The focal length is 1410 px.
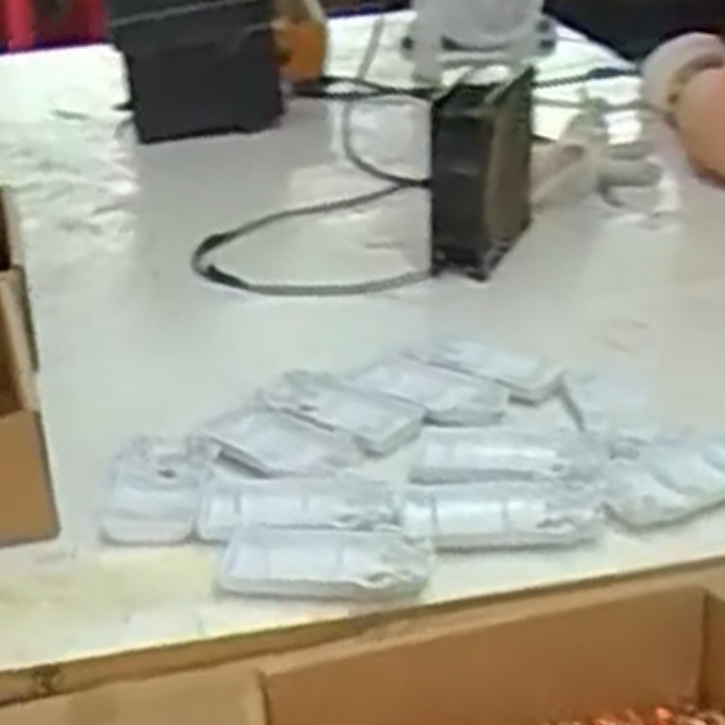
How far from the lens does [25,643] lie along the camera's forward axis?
0.61 meters

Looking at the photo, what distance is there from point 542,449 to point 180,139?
67.8 centimetres

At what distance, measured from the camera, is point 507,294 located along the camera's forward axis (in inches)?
37.59

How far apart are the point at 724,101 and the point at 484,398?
1.608 feet

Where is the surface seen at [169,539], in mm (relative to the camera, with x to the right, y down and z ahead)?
(-95, 86, 680)

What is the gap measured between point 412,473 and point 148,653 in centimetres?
18.3

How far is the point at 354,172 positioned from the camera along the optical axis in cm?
119.5

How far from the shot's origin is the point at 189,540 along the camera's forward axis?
67.8cm

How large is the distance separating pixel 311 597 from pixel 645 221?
0.55m

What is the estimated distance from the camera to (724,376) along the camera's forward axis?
822mm

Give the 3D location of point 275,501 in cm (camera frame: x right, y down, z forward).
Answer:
(-4.3, 6.9, 69.8)

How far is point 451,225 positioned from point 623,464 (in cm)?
27.4

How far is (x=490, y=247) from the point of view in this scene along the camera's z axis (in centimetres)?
95.9

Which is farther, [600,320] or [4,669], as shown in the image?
[600,320]

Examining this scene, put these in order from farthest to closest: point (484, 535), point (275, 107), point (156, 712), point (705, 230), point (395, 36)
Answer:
point (395, 36), point (275, 107), point (705, 230), point (484, 535), point (156, 712)

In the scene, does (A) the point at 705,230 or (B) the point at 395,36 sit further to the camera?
(B) the point at 395,36

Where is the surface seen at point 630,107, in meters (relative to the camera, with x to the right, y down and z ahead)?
(0.238, -0.225, 1.317)

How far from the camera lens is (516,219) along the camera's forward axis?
0.96m

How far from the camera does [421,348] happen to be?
2.799 feet

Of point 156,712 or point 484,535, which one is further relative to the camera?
point 484,535

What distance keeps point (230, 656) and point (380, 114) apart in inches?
31.03

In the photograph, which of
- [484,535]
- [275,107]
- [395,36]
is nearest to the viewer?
[484,535]

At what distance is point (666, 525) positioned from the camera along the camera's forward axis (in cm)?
67.5
